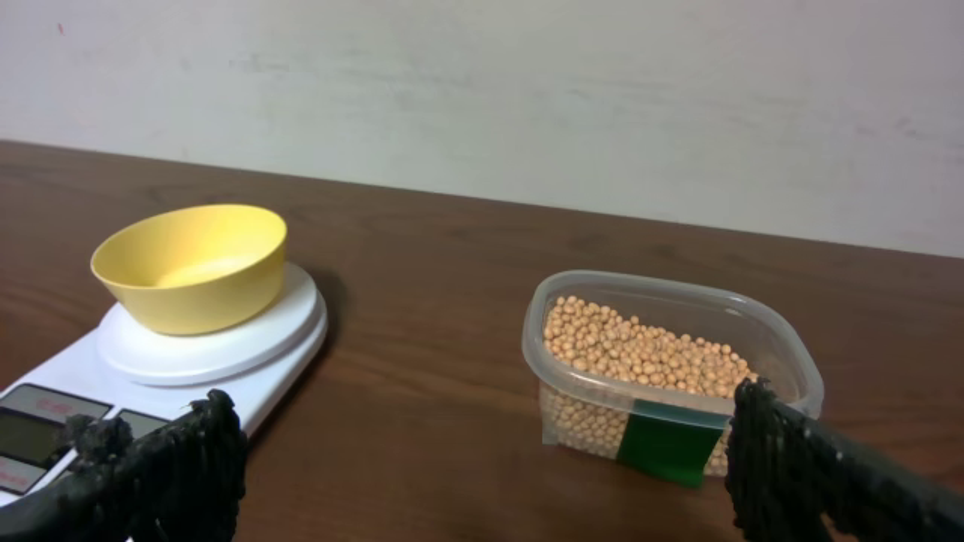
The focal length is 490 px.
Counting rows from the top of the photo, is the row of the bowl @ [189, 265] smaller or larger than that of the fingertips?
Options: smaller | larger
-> smaller
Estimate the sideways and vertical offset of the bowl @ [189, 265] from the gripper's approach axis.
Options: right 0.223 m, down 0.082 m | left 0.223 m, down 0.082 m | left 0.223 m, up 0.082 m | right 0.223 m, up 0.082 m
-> left 0.223 m, down 0.082 m
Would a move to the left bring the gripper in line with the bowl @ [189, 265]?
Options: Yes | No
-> Yes
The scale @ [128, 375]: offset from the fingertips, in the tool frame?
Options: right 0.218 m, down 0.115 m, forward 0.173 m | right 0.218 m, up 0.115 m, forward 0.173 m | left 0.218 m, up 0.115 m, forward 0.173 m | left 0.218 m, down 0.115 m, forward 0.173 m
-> left 0.218 m, down 0.115 m, forward 0.173 m
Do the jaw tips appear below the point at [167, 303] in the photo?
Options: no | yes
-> yes
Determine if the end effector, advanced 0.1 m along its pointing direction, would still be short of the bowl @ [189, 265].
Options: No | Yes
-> Yes
